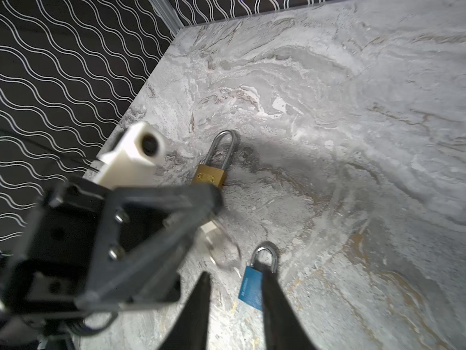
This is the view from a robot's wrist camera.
planar TCP move to the small blue padlock at pixel 250,289: 0.7 inches right / 4.9 inches down
side shift to align with the brass padlock at pixel 208,174: 1.6 inches left
jaw tips to the brass padlock at pixel 208,174 forward along the gripper's axis: 8.6 inches
the small blue padlock at pixel 250,289 ahead of fingertips along the approach axis: 3.1 inches
